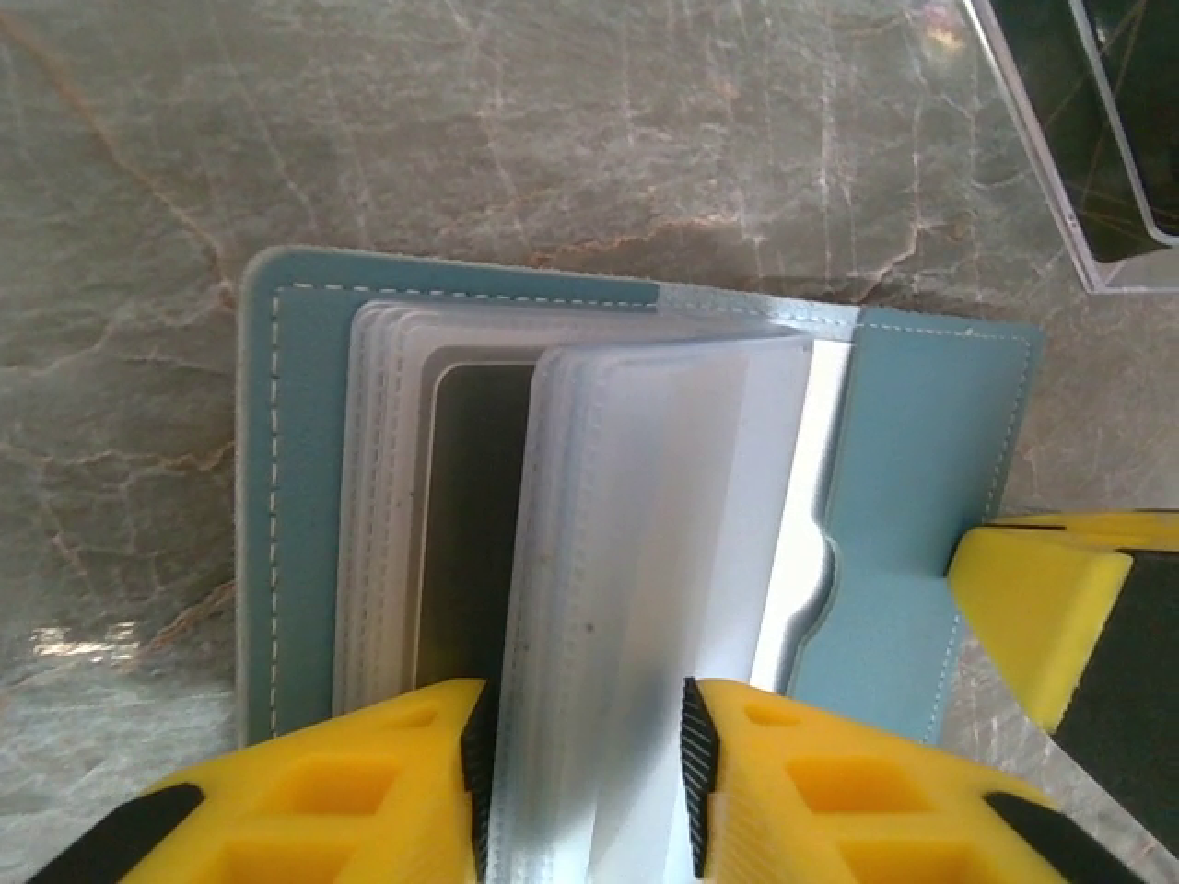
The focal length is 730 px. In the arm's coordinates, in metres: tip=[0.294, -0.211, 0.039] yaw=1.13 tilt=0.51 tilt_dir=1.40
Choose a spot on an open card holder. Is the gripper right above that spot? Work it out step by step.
Open card holder: pixel (922, 461)
Spot straight below the gripper: (589, 711)
Error right in the picture ≈ 0.084 m
Error up in the picture ≈ 0.013 m
Picture right, in the arm's axes = (cos(yaw), sin(yaw)) = (cos(1.13), sin(1.13)) = (0.427, 0.904)
Picture up, in the arm's axes = (-sin(yaw), cos(yaw)) = (-0.904, 0.427)
Move = error right × picture right + error up × picture up = 0.084 × (0.427, 0.904) + 0.013 × (-0.904, 0.427) = (0.024, 0.081) m
Target = tip + move = (0.294, -0.211) + (0.024, 0.081) = (0.318, -0.130) m
Distance to move = √(0.024² + 0.081²) = 0.084 m
Lined up (within 0.02 m)? 0.084 ≥ 0.02, so no
